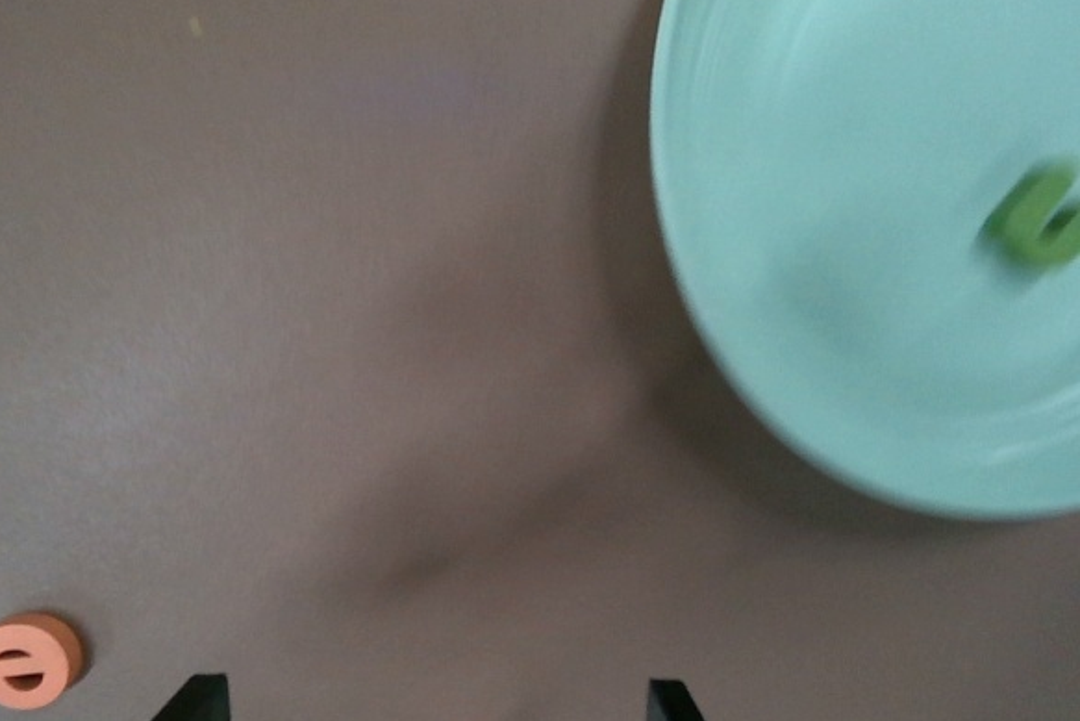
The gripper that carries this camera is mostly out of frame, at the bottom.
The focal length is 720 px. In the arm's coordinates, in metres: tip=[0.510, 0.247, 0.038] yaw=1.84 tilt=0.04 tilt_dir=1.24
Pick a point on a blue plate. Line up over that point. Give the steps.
Blue plate: pixel (843, 134)
Where the gripper would land: (447, 618)
Offset right in the picture ≈ 0.106 m
Offset up in the picture ≈ 0.134 m
Picture right, in the arm's axes = (cos(yaw), sin(yaw)) = (cos(1.84), sin(1.84)) = (-0.266, 0.964)
Picture up, in the arm's axes = (-sin(yaw), cos(yaw)) = (-0.964, -0.266)
Move = offset right × picture right + offset up × picture up = 0.106 × (-0.266, 0.964) + 0.134 × (-0.964, -0.266) = (-0.157, 0.067) m
New position = tip + move = (0.510, 0.247) + (-0.157, 0.067) = (0.353, 0.314) m
Length of the move = √((-0.157)² + 0.067²) = 0.171 m
Lined up to begin with (within 0.02 m)? 0.171 ≥ 0.02, so no
